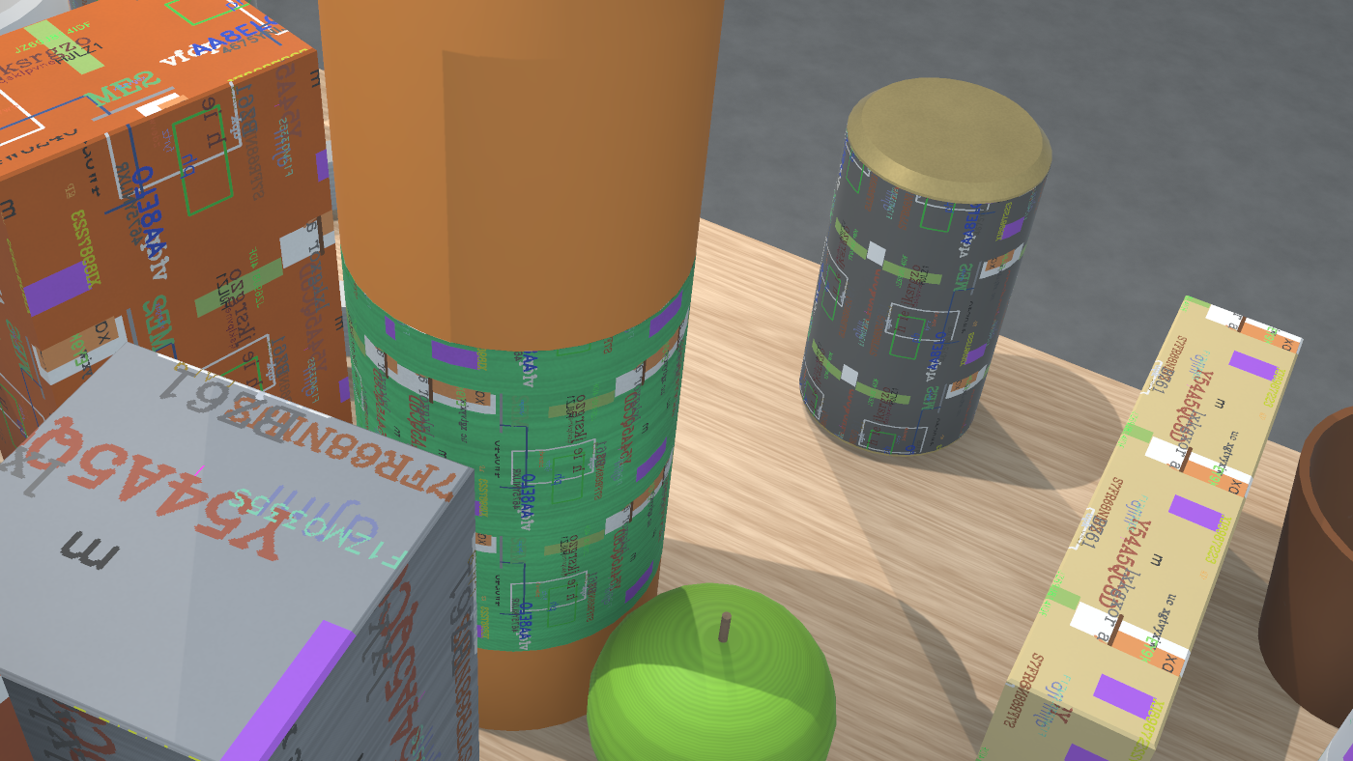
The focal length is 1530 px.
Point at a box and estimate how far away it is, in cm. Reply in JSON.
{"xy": [1147, 549], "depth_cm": 40.7}
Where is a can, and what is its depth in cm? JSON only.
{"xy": [920, 262], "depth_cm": 48.6}
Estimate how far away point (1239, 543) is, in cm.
53.5
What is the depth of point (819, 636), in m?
0.492
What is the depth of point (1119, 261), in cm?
200.0
